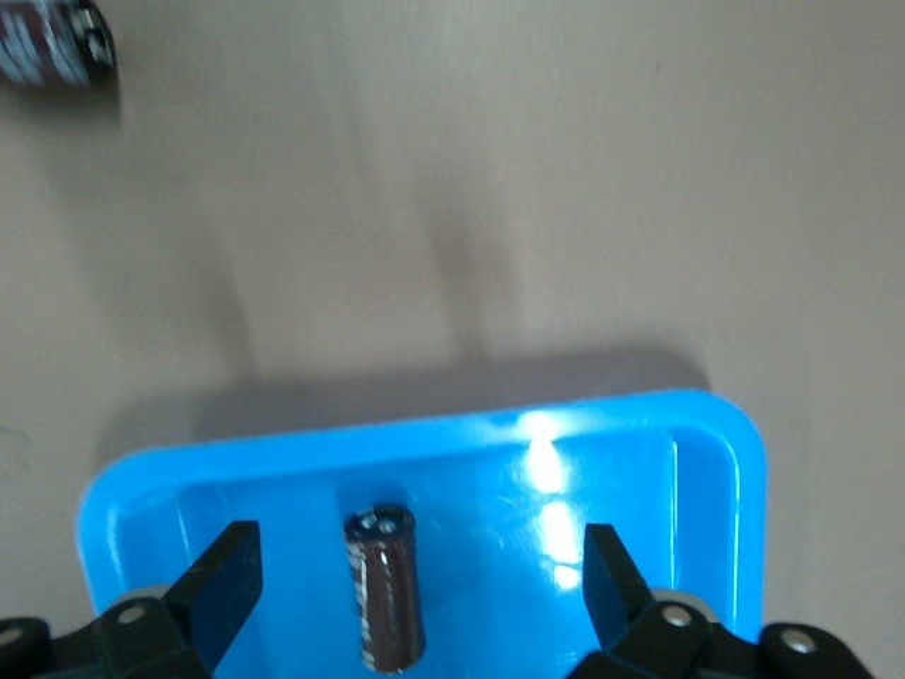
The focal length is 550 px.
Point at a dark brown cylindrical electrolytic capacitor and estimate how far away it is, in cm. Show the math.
Pixel: (378, 534)
Endpoints: (355, 591), (416, 586)
Size in the image = √((416 - 355)² + (591 - 586)²) = 61 px
Physical size ≈ 2.4 cm
Depth = focal length × physical size / size in the image = 550 × 2.4 / 61 = 21.6 cm
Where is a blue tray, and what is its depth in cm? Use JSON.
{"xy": [504, 488], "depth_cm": 23.9}
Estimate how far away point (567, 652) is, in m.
0.260
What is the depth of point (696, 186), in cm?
21.8
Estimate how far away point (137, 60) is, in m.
0.196
